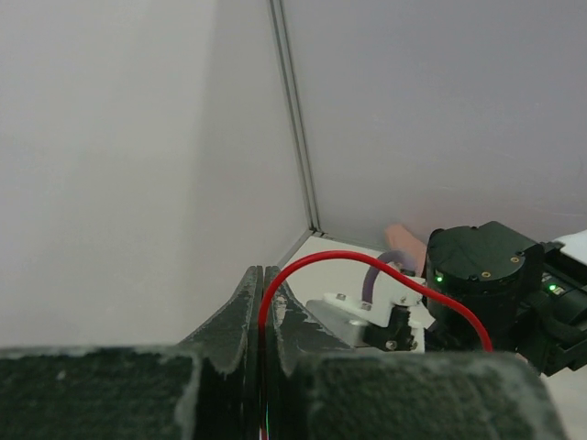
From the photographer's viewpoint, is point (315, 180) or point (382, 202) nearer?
point (382, 202)

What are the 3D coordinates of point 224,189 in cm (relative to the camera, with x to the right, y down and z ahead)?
(-15.5, -6.8, 87.6)

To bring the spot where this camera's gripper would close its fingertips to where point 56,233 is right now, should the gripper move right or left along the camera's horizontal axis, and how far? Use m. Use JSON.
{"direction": "left", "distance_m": 0.349}

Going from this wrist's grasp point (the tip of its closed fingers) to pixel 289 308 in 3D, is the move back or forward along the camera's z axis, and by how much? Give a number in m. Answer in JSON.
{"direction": "back", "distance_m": 0.051}

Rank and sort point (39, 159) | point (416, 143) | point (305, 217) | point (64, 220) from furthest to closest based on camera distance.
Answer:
point (305, 217)
point (416, 143)
point (64, 220)
point (39, 159)

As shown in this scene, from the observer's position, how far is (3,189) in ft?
1.672

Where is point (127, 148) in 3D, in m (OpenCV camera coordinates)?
(-0.283, -0.123, 0.659)

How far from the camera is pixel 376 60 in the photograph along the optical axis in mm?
865

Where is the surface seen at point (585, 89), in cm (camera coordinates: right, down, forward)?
(50.3, -22.6, 71.3)

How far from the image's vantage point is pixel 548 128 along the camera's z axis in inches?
30.53

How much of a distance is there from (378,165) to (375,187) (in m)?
0.067

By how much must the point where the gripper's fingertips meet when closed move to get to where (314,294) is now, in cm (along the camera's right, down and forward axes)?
(5.9, 16.2, 81.4)

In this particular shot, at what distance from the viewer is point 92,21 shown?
1.888ft

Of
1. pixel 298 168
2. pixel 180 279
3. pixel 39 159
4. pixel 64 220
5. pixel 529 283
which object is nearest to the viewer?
pixel 529 283

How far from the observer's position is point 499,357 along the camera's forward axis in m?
0.034

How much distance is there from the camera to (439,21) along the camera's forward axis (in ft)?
2.509

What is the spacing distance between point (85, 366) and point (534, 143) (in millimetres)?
924

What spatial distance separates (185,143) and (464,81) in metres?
0.563

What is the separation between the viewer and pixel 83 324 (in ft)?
2.087

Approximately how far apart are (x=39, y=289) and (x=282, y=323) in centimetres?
61.9

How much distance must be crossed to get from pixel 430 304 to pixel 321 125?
2.681ft

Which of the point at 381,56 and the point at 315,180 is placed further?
the point at 315,180

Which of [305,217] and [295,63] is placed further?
[305,217]

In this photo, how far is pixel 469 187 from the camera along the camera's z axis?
92.0cm

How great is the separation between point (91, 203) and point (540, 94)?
0.814 m

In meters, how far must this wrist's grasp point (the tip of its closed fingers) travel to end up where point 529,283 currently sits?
0.216

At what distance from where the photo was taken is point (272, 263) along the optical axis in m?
1.084
